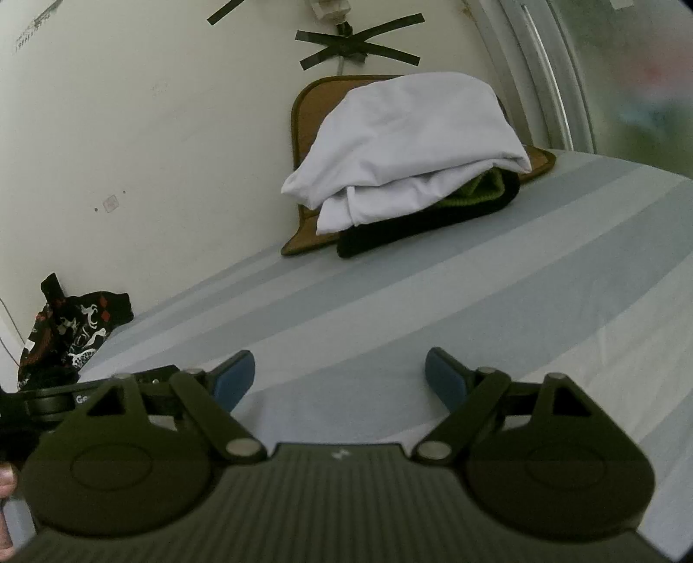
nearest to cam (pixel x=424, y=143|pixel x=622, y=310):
pixel x=622, y=310
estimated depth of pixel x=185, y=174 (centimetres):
40.4
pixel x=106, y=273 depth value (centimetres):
45.9
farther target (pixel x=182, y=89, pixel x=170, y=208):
pixel x=170, y=208
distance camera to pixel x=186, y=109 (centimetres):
35.7
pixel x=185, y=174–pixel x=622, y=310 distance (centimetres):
50.6
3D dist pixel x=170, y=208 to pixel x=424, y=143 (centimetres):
38.4
